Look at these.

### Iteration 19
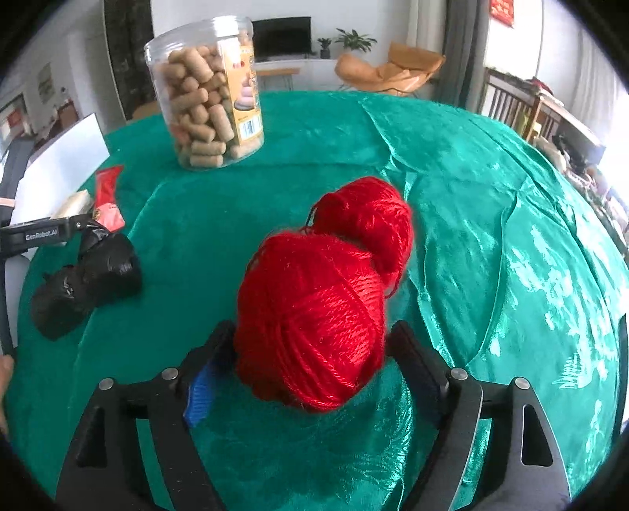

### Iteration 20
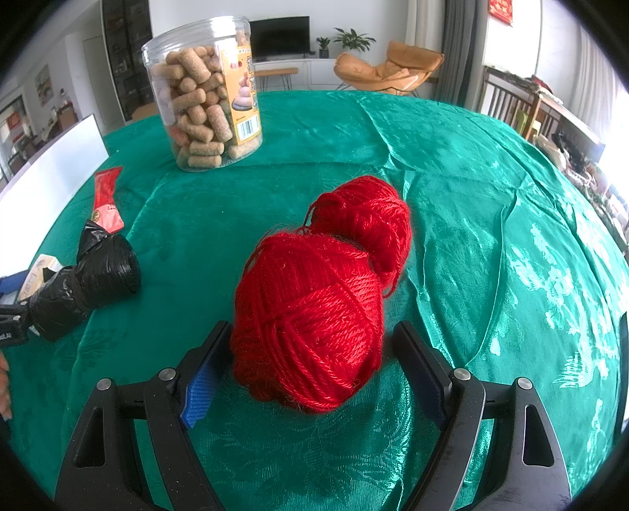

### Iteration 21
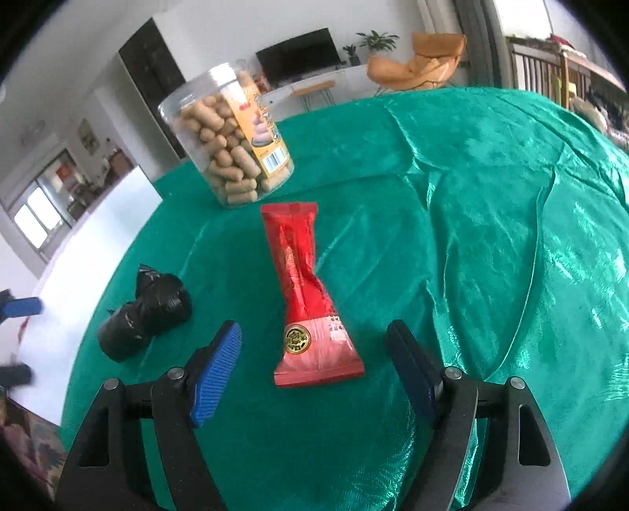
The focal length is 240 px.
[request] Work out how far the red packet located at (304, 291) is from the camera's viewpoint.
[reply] Approx. 11.4cm
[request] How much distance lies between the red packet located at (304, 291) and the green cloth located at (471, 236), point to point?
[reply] Approx. 11.2cm
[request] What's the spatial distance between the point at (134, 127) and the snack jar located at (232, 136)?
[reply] Approx. 447.7cm
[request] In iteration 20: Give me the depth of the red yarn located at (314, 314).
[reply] Approx. 7.7cm
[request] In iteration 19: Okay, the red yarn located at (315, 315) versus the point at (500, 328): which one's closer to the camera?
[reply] The red yarn located at (315, 315)
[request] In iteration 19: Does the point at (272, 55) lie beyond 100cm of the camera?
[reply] Yes
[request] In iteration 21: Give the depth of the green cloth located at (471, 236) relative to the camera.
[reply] Approx. 13.2cm
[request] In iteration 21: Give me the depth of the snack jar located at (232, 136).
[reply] Approx. 20.6cm
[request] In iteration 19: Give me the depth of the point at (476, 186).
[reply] Approx. 19.8cm
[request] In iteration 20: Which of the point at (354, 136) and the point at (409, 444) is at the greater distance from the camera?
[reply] The point at (354, 136)
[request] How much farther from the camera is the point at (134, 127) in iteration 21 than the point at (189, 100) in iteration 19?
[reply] 267.0cm
